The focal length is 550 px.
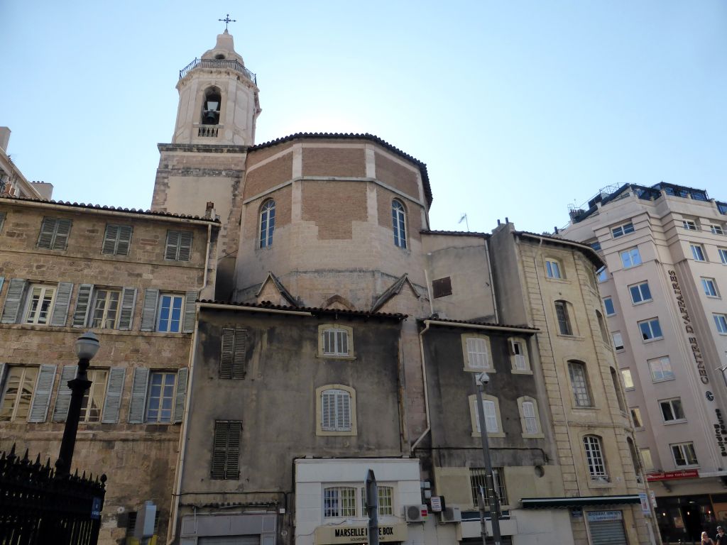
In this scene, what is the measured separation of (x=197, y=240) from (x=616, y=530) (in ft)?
68.0

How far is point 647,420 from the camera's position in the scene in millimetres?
36438

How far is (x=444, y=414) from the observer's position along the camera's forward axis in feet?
70.9

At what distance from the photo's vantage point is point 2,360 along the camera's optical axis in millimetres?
17891

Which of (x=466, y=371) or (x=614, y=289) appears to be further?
(x=614, y=289)

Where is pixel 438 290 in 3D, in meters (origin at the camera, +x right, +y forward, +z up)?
(3.74, 27.52, -0.90)

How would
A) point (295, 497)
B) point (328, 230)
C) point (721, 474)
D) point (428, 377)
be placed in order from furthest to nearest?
point (721, 474) → point (328, 230) → point (428, 377) → point (295, 497)

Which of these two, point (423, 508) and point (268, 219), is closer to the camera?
point (423, 508)

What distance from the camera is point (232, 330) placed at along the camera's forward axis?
19.7 meters

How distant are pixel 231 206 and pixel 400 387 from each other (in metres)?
14.9

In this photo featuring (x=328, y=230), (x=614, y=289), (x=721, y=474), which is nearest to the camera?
(x=328, y=230)

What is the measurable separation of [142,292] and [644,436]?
32.9m

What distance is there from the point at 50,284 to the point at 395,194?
644 inches

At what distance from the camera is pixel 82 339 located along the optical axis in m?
8.01

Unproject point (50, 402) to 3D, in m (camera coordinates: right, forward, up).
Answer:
(-10.09, 17.75, -4.17)

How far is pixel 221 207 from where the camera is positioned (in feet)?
98.2

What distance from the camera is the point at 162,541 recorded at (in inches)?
661

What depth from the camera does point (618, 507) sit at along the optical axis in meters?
23.0

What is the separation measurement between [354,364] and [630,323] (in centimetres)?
2660

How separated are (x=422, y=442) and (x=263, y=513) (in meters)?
6.43

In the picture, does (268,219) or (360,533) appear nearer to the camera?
(360,533)

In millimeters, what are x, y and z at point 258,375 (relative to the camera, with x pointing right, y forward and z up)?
(-3695, 19328, -3596)

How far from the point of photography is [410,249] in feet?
91.9
